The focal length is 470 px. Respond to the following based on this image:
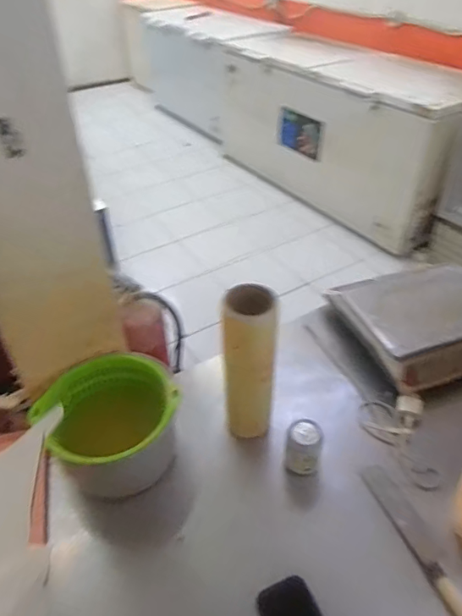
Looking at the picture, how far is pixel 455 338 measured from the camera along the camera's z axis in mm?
1004

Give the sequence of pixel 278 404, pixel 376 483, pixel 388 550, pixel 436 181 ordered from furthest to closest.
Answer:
1. pixel 436 181
2. pixel 278 404
3. pixel 376 483
4. pixel 388 550

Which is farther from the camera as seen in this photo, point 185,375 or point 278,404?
point 185,375

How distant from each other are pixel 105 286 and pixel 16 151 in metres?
0.279

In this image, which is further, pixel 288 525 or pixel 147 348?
pixel 147 348

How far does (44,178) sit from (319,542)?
715 mm

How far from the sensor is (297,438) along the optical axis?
0.818 metres

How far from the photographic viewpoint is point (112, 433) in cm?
80.2

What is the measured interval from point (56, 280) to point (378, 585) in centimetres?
70.4

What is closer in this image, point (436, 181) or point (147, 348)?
point (147, 348)

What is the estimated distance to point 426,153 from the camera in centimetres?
249.2

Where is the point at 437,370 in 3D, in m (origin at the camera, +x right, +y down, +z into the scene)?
(0.438, 0.132, 1.005)

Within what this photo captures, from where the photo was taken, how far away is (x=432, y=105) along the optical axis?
2346mm

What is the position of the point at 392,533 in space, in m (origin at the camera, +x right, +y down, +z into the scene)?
(0.263, 0.368, 0.771)

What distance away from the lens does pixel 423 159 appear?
2.518m

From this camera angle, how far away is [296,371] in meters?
1.068

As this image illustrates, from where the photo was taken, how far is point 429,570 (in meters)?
0.721

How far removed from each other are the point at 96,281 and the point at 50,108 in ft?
0.973

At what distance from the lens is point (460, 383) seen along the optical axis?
40.28 inches

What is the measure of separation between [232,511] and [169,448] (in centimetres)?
15.9

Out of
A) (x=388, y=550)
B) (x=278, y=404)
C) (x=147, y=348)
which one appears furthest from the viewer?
(x=147, y=348)

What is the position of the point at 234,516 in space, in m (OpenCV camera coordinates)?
(0.007, 0.357, 0.808)

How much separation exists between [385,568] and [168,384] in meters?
0.450
